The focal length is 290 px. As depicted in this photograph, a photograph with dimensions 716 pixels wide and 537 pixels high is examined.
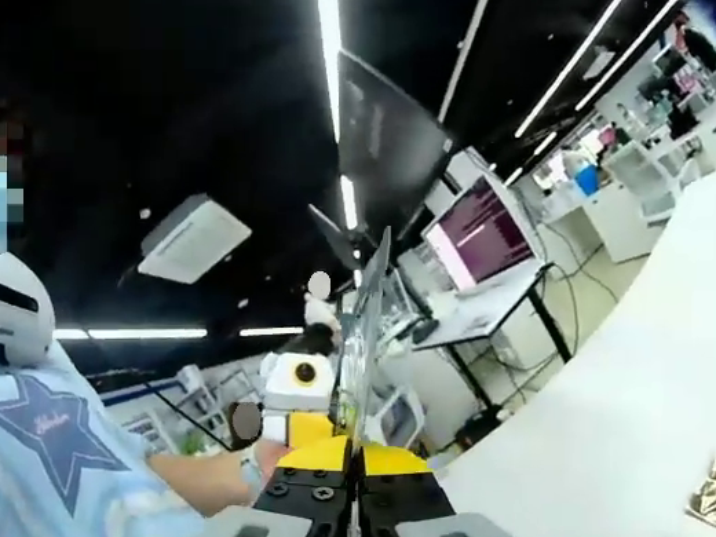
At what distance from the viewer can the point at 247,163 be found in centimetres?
236.3

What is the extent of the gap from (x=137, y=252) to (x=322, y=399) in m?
3.003

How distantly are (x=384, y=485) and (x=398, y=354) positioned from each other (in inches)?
62.61

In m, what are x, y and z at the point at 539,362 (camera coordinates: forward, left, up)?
(1.610, -1.223, -0.594)

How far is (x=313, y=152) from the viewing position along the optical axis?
2.687 metres

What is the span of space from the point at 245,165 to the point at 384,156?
2.088 meters

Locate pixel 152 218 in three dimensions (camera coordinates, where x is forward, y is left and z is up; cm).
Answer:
(215.3, 186.0, 52.4)

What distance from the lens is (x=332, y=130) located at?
254.7 centimetres

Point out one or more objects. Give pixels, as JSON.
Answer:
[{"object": "sachet", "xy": [368, 321]}]

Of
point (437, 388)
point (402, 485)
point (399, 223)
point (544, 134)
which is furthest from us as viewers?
point (544, 134)

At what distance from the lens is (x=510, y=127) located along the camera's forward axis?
391.9 centimetres

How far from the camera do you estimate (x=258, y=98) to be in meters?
1.880

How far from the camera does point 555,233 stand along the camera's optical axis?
8.810 ft

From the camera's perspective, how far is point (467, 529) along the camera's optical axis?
0.042 m

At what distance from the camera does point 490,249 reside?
67.1 centimetres

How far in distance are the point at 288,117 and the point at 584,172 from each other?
106.77 inches

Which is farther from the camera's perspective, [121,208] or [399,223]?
[121,208]

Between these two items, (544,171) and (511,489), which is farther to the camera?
(544,171)
